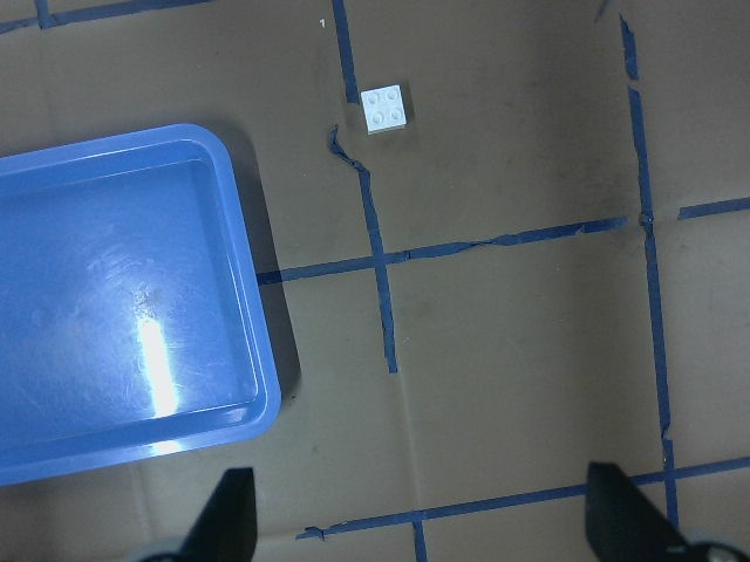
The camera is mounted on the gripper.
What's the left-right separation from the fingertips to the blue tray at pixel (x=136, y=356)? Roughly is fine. Left by 0.22 m.
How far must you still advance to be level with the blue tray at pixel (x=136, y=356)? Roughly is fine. 0.31 m.
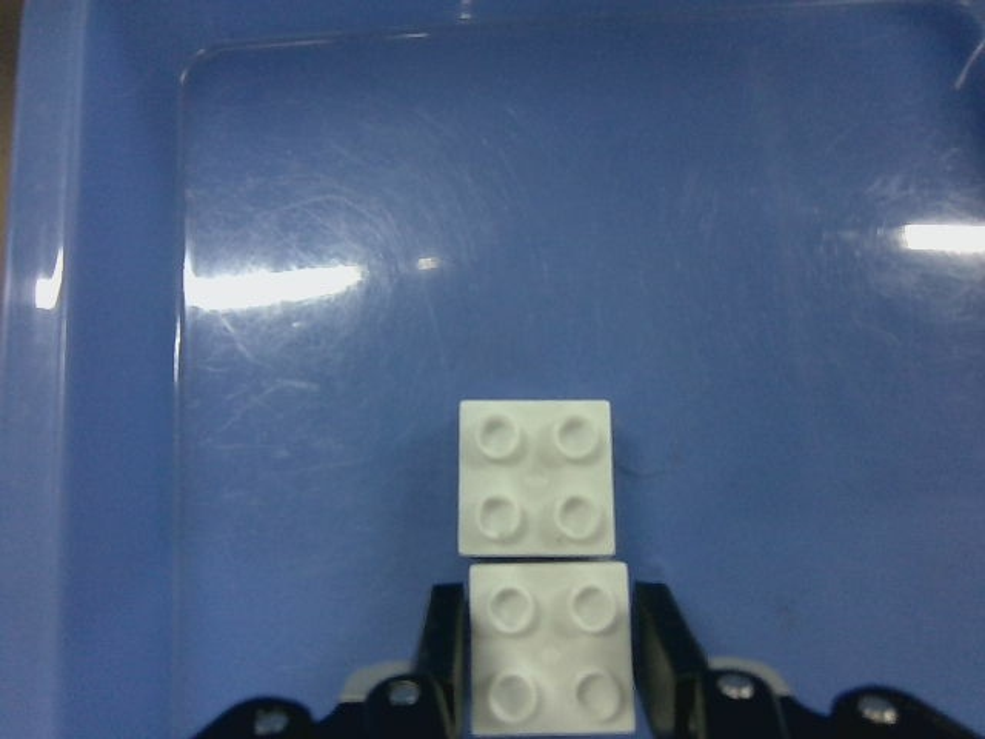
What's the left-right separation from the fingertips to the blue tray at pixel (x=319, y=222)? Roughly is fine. Left by 0.06 m.
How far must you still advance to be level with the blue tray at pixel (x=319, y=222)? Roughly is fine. 0.03 m.
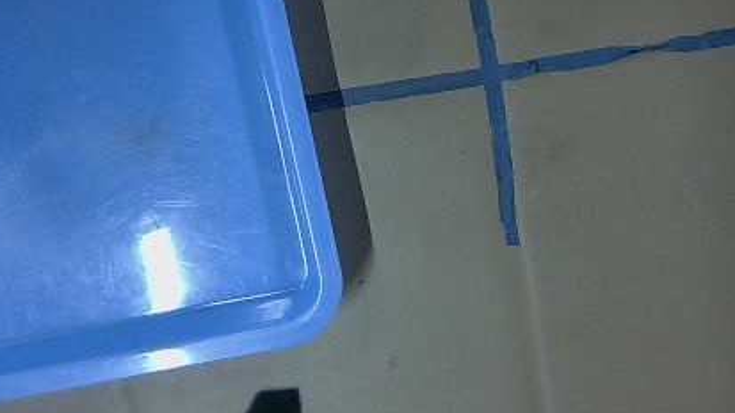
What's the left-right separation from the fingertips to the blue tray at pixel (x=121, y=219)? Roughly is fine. Left by 0.22 m.
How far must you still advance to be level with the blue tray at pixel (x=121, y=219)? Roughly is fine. 0.31 m.
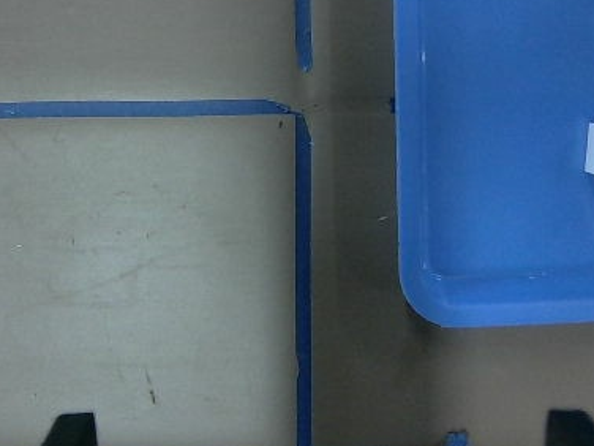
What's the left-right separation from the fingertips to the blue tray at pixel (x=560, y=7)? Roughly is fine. Right by 0.17 m.
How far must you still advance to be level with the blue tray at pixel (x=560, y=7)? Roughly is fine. 0.32 m.
